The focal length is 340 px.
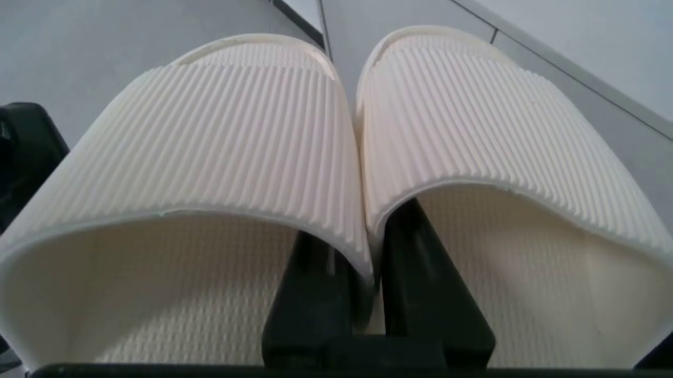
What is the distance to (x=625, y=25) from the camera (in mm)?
272

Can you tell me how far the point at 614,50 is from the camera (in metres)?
0.26

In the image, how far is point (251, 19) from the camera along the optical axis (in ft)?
4.69

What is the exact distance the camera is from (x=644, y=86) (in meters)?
0.25

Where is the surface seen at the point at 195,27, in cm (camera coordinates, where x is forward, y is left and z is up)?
(145.8, 59.8, 69.1)

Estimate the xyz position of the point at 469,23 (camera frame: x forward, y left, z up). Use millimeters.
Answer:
(319, -127, 155)

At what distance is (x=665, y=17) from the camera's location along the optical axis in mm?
274

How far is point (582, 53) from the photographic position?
26.5 cm

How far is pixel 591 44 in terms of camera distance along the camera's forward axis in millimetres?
267

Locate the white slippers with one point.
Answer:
(347,137)

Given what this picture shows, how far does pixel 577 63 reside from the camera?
0.26 meters
